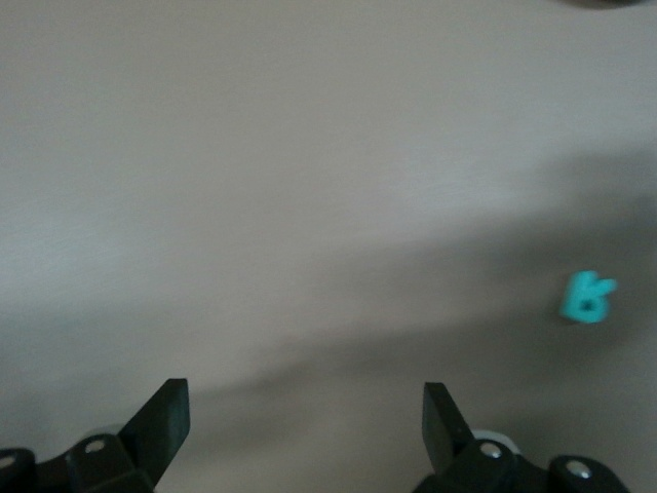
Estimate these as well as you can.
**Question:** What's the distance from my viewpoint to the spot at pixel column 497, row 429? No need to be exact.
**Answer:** ~0.27 m

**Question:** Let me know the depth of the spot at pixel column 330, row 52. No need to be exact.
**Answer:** ~0.26 m

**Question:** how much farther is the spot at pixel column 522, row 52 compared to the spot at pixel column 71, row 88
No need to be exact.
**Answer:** ~0.04 m

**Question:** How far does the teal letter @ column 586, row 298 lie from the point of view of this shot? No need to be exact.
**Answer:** ~0.28 m

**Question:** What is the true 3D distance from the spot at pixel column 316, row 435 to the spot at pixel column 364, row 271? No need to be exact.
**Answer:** ~0.11 m

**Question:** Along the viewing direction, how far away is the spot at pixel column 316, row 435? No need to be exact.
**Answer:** ~0.25 m

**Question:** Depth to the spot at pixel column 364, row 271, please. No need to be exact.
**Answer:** ~0.26 m

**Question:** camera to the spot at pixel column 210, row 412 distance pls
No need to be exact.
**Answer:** ~0.25 m

